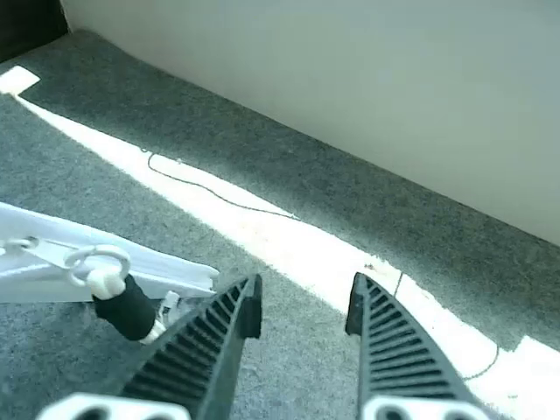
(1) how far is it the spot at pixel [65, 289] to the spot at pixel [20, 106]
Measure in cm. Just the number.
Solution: 42.3
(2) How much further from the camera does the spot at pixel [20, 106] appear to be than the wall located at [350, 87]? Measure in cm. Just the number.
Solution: 7.7
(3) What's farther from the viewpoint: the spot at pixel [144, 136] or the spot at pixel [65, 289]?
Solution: spot at pixel [144, 136]
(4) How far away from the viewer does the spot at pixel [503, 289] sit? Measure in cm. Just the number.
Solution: 37.5
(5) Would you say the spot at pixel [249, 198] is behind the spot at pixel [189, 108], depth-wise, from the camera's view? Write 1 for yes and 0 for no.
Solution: 0
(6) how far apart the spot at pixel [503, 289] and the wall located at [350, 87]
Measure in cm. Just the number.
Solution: 25.1
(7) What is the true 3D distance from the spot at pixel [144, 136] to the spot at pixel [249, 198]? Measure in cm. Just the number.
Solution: 16.1
